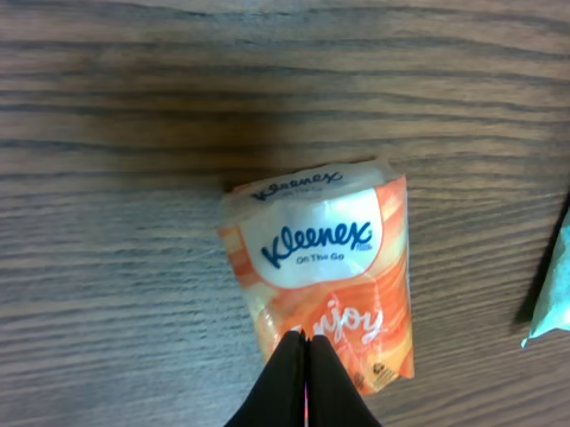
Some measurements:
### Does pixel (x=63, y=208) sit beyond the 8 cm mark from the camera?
Yep.

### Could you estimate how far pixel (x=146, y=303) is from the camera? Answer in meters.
0.129

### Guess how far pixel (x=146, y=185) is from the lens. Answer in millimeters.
116

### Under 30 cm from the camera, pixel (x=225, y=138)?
Yep.

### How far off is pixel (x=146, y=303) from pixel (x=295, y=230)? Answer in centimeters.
6.3

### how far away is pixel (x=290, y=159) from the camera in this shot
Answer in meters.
0.120

